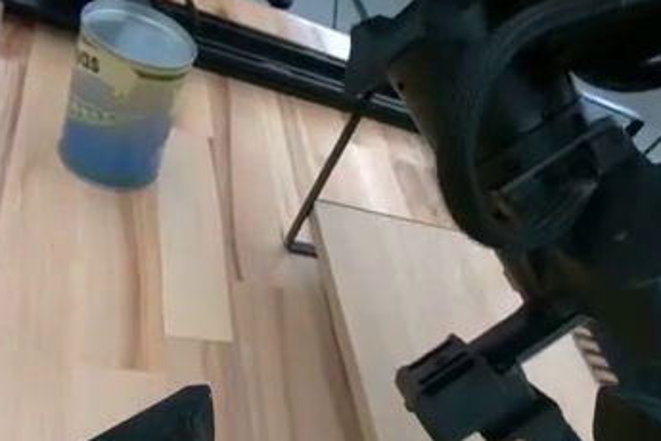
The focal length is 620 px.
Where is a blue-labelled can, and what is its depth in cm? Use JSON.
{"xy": [136, 50], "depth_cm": 36.5}
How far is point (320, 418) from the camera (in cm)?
37.2
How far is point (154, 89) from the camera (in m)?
0.373
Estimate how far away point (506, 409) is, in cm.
23.3
